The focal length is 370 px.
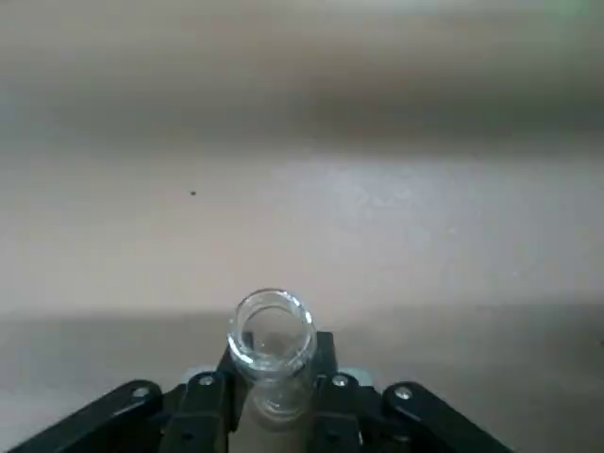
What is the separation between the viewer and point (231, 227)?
207 mm

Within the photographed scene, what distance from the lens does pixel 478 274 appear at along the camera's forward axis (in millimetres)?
194

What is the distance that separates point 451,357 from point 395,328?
2.8cm

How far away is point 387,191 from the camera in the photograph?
22.5 centimetres

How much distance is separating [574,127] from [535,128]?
1.16 inches

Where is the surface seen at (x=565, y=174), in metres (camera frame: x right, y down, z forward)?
(0.172, -0.038, 0.238)

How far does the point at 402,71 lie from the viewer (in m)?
0.299

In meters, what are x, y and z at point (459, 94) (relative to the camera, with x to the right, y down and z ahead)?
(0.121, -0.107, 0.283)

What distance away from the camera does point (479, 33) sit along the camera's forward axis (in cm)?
33.8

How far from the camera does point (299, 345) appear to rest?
12.5 centimetres

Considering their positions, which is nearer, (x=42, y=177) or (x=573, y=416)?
(x=573, y=416)

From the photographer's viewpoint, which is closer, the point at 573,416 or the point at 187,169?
the point at 573,416

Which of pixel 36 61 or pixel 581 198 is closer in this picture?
pixel 581 198

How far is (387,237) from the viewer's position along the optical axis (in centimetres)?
20.6

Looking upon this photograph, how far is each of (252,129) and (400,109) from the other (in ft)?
0.361

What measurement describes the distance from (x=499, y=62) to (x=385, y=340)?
27.2 cm

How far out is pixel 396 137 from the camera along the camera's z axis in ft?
0.831

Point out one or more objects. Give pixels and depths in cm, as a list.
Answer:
- sample vial (272, 332): 13.8 cm
